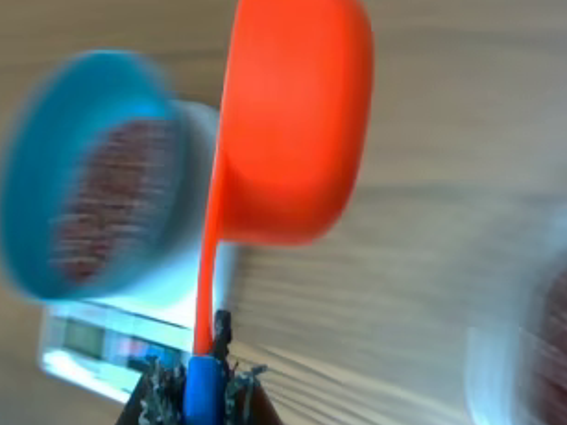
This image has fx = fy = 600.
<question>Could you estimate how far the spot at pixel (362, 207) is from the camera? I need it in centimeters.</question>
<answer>38 cm</answer>
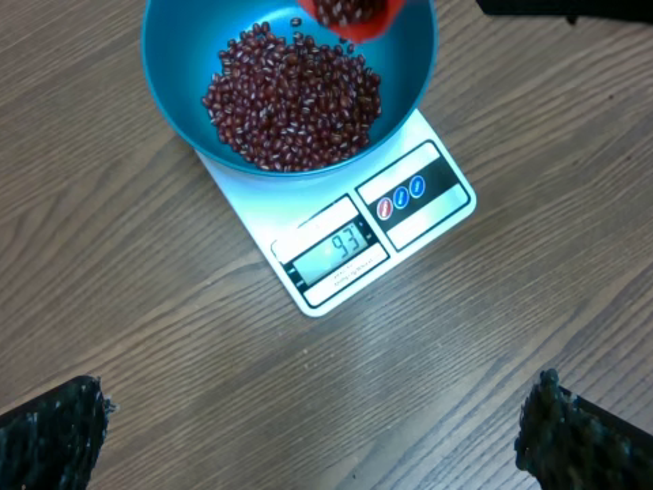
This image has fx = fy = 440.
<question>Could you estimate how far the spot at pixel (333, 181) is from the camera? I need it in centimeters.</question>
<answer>32 cm</answer>
